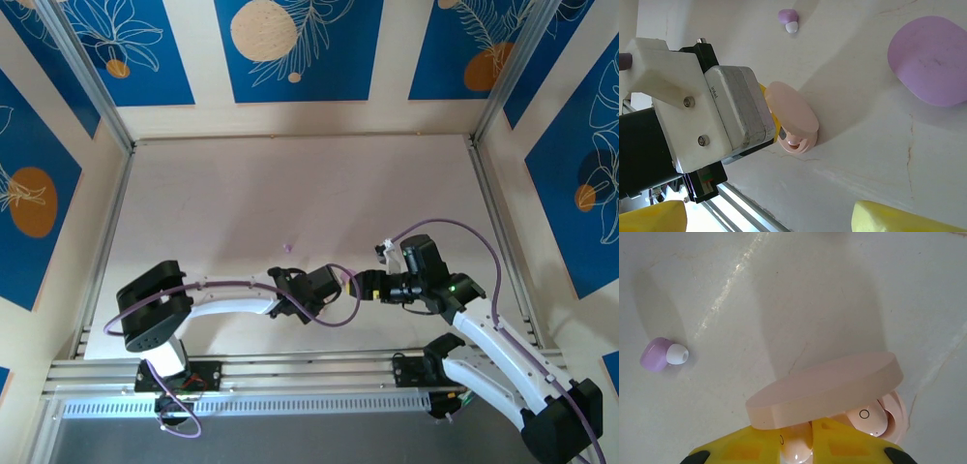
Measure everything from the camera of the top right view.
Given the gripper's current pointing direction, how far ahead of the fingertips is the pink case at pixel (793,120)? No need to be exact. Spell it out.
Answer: ten centimetres
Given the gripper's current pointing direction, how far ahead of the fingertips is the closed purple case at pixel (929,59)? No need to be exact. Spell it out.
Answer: eight centimetres
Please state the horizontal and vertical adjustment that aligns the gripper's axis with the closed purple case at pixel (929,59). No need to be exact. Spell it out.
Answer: nine centimetres to the right, four centimetres up
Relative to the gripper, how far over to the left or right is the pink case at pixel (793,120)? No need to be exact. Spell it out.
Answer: two centimetres to the right
